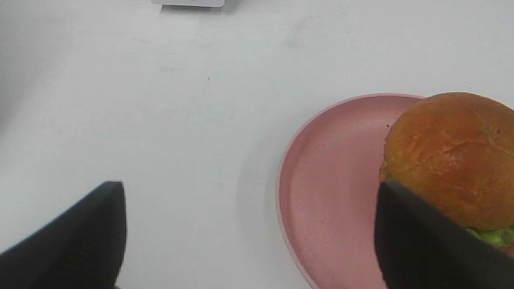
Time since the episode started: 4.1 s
- Horizontal and vertical move so the jaws point at the pink plate at <330, 211>? Measure in cm.
- 7.0 cm right, then 14.6 cm down
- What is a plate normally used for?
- A plate is normally used for serving or holding food.
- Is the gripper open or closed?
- It is open.
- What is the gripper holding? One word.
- Nothing
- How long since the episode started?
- It has been 4.1 s since the episode started.
- Tell me how much farther the gripper must advance to line up with the burger at <458, 158>. Measure in cm.
- ~14.8 cm
